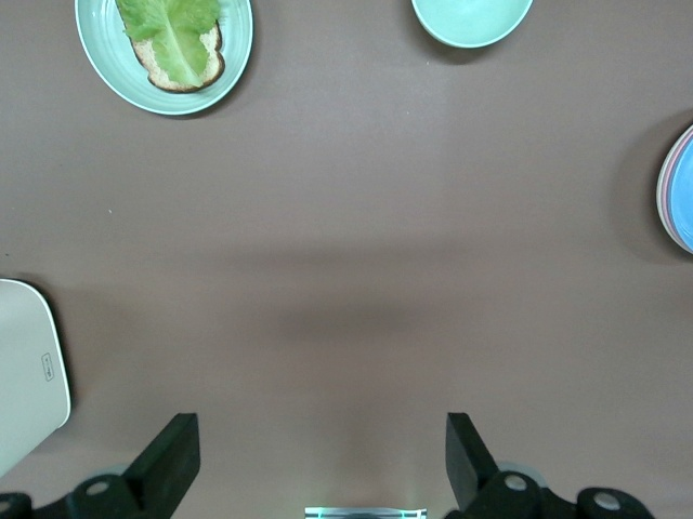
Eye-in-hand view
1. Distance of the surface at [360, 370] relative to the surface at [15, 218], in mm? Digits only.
505
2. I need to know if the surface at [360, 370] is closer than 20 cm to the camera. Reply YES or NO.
NO
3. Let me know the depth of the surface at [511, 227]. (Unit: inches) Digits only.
21.5
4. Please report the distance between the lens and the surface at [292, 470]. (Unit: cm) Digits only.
64.1
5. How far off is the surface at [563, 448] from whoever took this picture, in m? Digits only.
0.627
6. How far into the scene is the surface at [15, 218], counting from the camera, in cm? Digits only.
54.9
